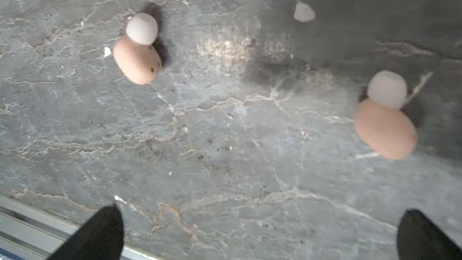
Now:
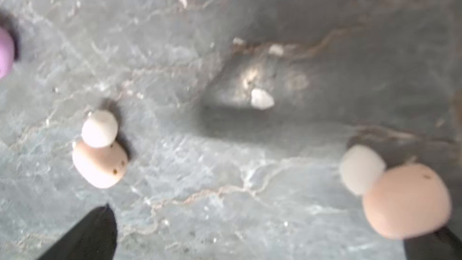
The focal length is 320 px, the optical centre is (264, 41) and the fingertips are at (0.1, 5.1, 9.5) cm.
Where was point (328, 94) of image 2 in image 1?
[365, 11]
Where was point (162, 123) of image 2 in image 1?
[202, 30]
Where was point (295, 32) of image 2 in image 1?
out of view
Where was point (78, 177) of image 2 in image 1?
[103, 82]
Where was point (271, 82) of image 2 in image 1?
out of view
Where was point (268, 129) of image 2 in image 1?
[304, 42]
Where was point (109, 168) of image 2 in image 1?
[146, 66]
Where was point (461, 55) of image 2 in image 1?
out of view
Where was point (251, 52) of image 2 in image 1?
out of view
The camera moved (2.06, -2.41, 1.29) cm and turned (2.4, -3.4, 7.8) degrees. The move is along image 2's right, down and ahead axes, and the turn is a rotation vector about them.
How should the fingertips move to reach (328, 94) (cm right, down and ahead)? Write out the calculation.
In image 1: (365, 11)
Lens distortion: small
Without the rotation = (365, 11) rotated by (-2.4, 3.4, -7.8) degrees = (382, 9)
Shift in y = 9 - 94 = -85 px
Pixels from centre = 9 - 41 = -32 px
Depth = (focal length × move down - pixels from centre × move ahead) / shift = (320 × (-2.41) - (-32) × 1.29) / (-85) = (-771.2 - (-41.28)) / (-85) = -729.92 / (-85) = 8.6 cm
Right of the camera = (x - centre x) × depth / focal length = (328 - 264) × 8.6 / 320 = 1.7 cm
Down from the camera = (y - centre y) × depth / focal length = (94 - 41) × 8.6 / 320 = 1.4 cm
Offset = (right, down, depth) - fingertips = (1.7, 1.4, 8.6) - (0.1, 5.1, 9.5) = (1.6, -3.7, -0.9) cm
Between the fingers? no
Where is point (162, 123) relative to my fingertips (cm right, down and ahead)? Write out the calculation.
In image 1: (202, 30)
Lens distortion: small, but non-square pixels can throw off triangulation
Estimated depth ≈ 11.9 cm
Right of the camera ≈ -3.8 cm
Down from the camera ≈ 2.8 cm
Offset = (right, down, depth) - fingertips = (-3.8, 2.8, 11.9) - (0.1, 5.1, 9.5) = (-3.9, -2.3, 2.4) cm
Between the fingers? no
